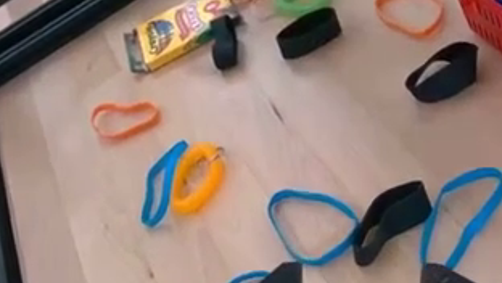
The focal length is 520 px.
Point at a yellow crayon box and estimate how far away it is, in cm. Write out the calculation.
Pixel: (172, 32)
Endpoints: (128, 57), (230, 3)
Size in pixels = √((230 − 128)² + (57 − 3)²) = 115 px
True size ≈ 11.2 cm
Depth = focal length × true size / size in pixels = 520 × 11.2 / 115 = 50.6 cm
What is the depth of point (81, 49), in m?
0.56
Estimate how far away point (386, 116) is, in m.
0.37
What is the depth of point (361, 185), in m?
0.34
